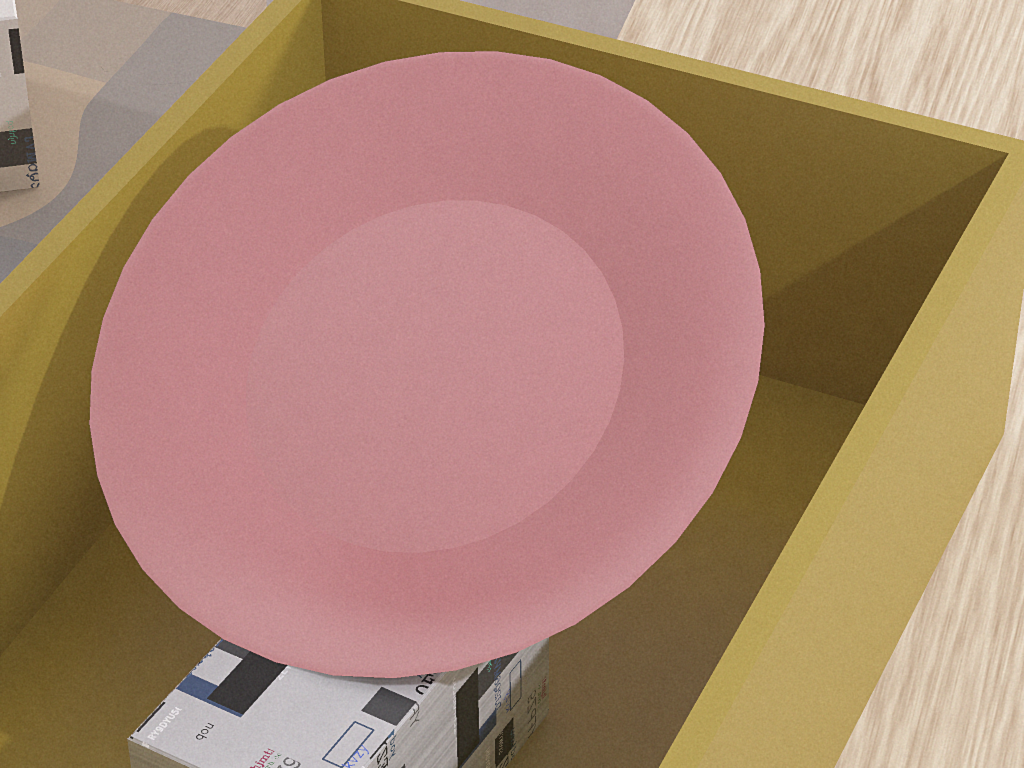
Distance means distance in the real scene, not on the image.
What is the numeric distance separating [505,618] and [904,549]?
14.7 cm

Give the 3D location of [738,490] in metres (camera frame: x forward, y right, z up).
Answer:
(0.969, 0.075, -0.035)

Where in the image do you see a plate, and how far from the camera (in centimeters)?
(426,364), 85.9 centimeters

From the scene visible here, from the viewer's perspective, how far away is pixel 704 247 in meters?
0.840

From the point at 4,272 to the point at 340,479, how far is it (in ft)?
0.869

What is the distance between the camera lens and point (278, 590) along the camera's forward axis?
828 mm

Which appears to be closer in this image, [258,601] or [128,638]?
[258,601]

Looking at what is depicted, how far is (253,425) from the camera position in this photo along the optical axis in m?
0.865

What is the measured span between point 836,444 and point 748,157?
0.103 m

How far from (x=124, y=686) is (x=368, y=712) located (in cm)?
13.2

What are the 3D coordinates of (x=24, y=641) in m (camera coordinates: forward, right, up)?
(0.917, -0.153, -0.081)

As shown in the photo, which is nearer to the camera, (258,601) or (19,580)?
(258,601)

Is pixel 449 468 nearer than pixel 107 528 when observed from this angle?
Yes

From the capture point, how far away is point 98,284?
35.62 inches

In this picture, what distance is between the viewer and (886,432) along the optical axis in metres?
0.816

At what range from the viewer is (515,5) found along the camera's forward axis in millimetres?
1553

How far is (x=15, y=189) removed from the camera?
110.4 centimetres

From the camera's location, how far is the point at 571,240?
866mm
